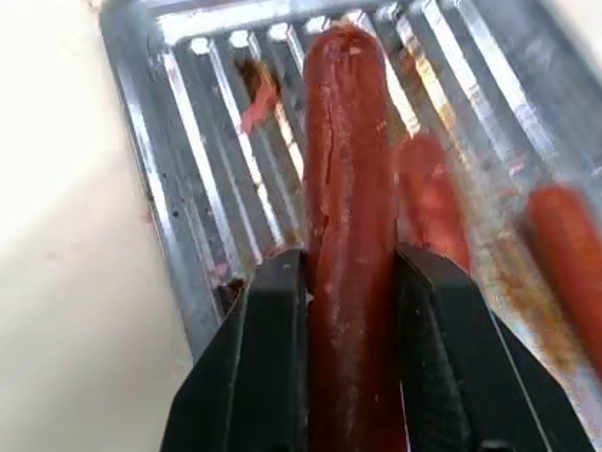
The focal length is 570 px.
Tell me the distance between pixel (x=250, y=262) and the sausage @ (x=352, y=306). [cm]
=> 6.9 centimetres
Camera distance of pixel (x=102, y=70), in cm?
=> 17.4 centimetres
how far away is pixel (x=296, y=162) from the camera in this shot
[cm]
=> 16.4 centimetres
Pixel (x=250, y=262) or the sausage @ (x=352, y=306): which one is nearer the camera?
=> the sausage @ (x=352, y=306)
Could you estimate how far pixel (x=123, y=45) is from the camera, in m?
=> 0.169 metres
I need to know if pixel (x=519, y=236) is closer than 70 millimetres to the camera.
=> no
